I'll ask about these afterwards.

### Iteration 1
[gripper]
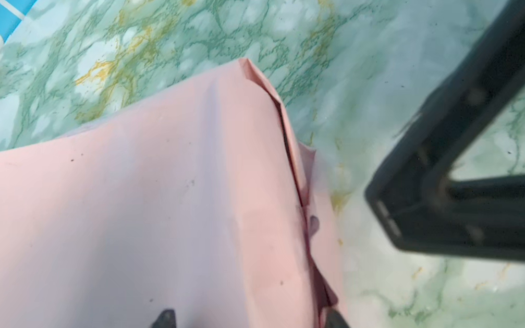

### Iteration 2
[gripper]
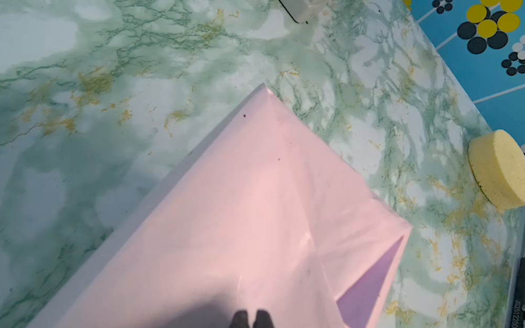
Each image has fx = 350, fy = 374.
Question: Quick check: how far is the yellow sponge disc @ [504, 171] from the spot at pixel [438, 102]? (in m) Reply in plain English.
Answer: The segment joining the yellow sponge disc @ [504, 171] and the spot at pixel [438, 102] has a length of 0.114 m.

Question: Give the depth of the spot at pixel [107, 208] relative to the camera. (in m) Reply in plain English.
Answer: From the lens, the spot at pixel [107, 208] is about 0.211 m away.

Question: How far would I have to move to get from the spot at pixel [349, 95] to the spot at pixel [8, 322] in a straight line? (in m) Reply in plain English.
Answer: The Euclidean distance from the spot at pixel [349, 95] to the spot at pixel [8, 322] measures 0.342 m.

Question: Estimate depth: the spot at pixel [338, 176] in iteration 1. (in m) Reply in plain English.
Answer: Looking through the camera, the spot at pixel [338, 176] in iteration 1 is about 0.174 m away.

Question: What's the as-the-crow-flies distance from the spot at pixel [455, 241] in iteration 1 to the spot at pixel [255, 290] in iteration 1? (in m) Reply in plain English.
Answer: The vector from the spot at pixel [455, 241] in iteration 1 to the spot at pixel [255, 290] in iteration 1 has a length of 0.045 m.

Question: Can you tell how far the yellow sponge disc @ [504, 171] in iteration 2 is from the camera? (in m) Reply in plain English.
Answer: The camera sees the yellow sponge disc @ [504, 171] in iteration 2 at a depth of 0.471 m.

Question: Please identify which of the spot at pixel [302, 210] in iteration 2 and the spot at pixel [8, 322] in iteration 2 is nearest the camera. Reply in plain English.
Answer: Between the spot at pixel [302, 210] in iteration 2 and the spot at pixel [8, 322] in iteration 2, the one that comes first in depth is the spot at pixel [302, 210] in iteration 2.

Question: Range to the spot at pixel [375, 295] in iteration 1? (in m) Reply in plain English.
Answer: Seen from the camera, the spot at pixel [375, 295] in iteration 1 lies at a depth of 0.155 m.

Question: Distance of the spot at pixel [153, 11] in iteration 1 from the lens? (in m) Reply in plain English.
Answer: The camera sees the spot at pixel [153, 11] in iteration 1 at a depth of 0.254 m.

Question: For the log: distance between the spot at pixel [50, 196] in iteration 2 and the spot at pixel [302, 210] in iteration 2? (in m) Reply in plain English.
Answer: distance from the spot at pixel [50, 196] in iteration 2 to the spot at pixel [302, 210] in iteration 2 is roughly 0.151 m

